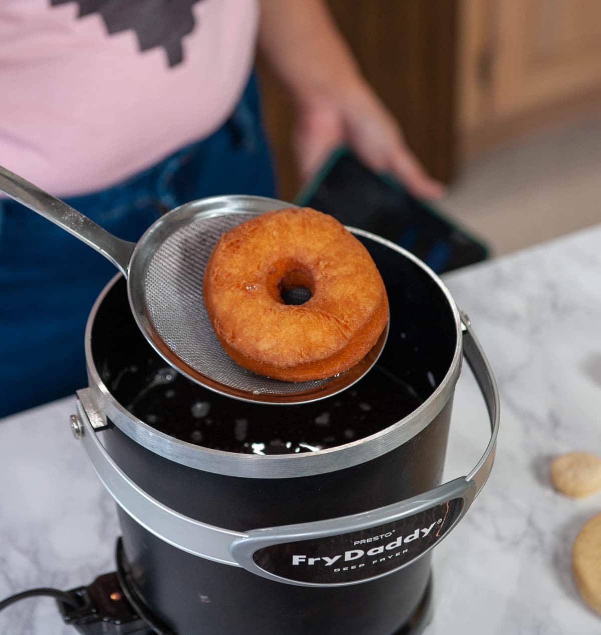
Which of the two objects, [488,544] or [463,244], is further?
[463,244]

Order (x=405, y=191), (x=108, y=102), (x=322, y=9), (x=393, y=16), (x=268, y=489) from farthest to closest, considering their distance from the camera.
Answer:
(x=393, y=16), (x=322, y=9), (x=405, y=191), (x=108, y=102), (x=268, y=489)

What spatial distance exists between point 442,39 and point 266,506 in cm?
187

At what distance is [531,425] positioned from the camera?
75cm

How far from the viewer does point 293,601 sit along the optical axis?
19.9 inches

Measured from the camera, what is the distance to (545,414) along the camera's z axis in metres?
0.76

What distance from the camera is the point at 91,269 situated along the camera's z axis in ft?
3.13

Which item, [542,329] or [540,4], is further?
[540,4]

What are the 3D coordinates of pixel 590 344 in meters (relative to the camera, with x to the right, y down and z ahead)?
(0.31, 0.03, 0.82)

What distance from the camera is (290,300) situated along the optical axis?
62 centimetres

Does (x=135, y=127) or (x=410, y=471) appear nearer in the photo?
(x=410, y=471)

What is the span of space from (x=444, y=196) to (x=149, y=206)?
1.59 meters

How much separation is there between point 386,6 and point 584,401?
149 cm

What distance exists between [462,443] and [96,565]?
0.35 m

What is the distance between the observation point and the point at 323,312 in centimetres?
52

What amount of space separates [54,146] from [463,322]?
1.63 ft

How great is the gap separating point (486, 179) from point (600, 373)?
5.73 feet

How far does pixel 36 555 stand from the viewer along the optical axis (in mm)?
650

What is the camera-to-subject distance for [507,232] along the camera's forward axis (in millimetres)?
2232

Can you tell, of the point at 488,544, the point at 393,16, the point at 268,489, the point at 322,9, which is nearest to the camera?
the point at 268,489

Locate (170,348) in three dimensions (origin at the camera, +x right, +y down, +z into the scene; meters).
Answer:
(-0.09, 0.02, 0.55)

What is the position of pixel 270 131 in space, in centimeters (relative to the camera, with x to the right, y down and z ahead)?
(-8, -48, 200)

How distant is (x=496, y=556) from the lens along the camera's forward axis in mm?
646
